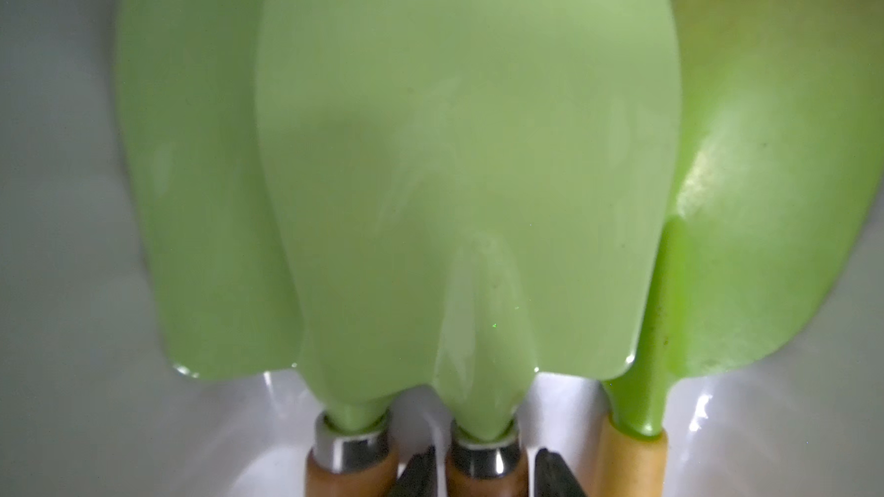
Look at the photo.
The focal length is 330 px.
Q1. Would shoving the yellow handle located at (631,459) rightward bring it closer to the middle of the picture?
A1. no

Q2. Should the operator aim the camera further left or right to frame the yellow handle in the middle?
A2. right

